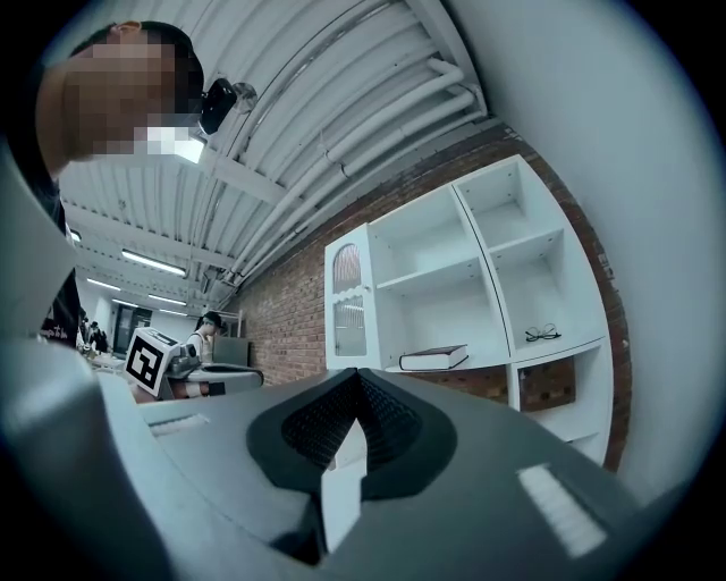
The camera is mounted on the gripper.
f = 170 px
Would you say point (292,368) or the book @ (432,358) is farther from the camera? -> point (292,368)
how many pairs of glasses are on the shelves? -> just one
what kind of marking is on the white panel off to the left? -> a black and white square marker
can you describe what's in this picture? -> a fisheye view past a dark gripper shows a white shelf unit with a book and glasses against a brick wall, with a person with a blurred face leaning in at the upper left and other people further back in the room.
